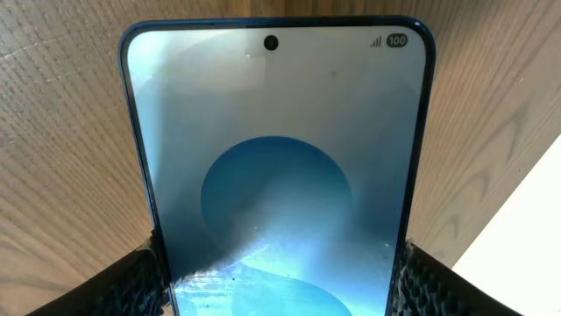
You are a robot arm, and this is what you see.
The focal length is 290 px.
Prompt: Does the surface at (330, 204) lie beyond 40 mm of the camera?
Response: yes

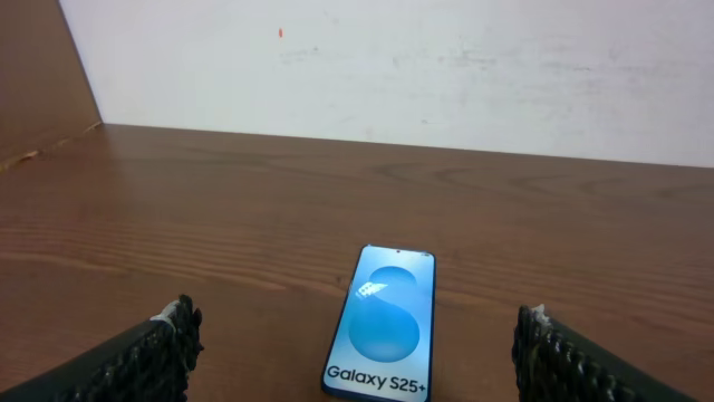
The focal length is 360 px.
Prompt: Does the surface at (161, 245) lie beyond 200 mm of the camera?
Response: yes

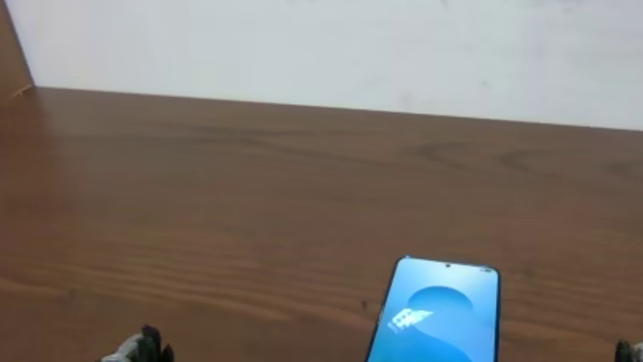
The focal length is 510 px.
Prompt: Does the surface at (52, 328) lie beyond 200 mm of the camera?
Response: yes

